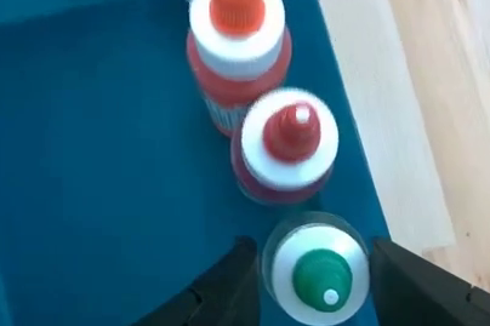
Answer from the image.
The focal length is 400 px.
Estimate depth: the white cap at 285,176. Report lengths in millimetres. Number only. 108
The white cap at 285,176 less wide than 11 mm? nope
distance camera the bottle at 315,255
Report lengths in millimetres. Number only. 97
